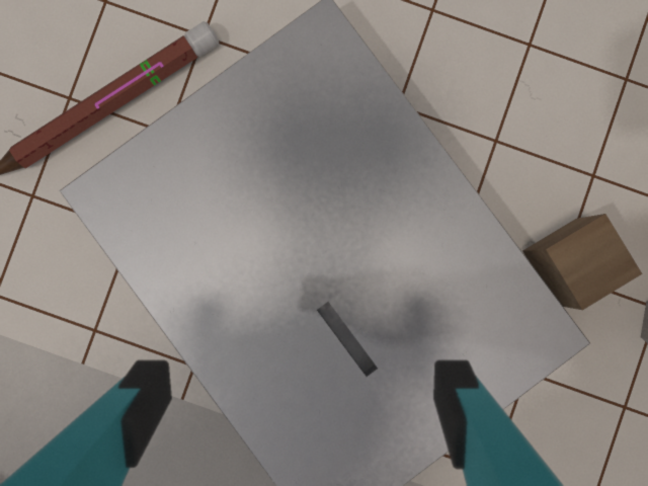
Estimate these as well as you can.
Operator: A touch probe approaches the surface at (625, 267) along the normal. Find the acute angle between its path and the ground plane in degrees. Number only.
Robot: 90
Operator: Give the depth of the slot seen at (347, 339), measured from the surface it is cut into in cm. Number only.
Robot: 1
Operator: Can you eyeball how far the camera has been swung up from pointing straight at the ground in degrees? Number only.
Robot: 2
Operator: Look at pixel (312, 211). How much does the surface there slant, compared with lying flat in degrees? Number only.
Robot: 0
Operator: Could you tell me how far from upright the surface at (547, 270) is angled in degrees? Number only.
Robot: 0
